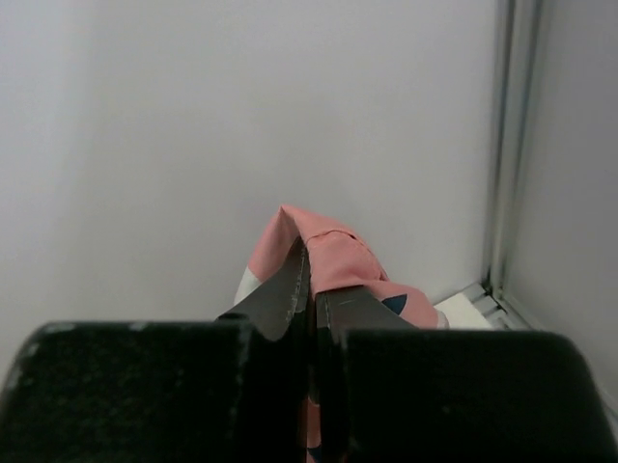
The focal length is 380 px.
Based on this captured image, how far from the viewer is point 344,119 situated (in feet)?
1.14

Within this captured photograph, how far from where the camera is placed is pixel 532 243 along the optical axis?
1.529 ft

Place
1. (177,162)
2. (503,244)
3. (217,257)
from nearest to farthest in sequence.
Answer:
(177,162)
(217,257)
(503,244)

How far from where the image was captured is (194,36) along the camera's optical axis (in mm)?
261

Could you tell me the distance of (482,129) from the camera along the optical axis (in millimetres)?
414

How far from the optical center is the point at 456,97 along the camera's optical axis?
0.38m

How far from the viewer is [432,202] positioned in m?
0.47

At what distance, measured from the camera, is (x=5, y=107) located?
24.2cm

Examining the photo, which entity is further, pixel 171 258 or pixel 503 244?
pixel 503 244

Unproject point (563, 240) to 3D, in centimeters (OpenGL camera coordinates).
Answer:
(27.6, -0.7, -41.3)

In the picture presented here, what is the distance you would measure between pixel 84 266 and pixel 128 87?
16.2cm

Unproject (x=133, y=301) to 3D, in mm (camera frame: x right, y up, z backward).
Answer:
(-177, -66, -370)

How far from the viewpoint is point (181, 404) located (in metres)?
0.03

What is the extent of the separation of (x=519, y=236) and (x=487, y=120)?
0.560ft

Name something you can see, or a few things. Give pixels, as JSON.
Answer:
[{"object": "shorts", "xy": [328, 241]}]

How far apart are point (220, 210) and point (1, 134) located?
165 mm

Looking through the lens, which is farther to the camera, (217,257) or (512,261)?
(512,261)

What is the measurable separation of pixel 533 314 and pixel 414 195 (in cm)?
27.6
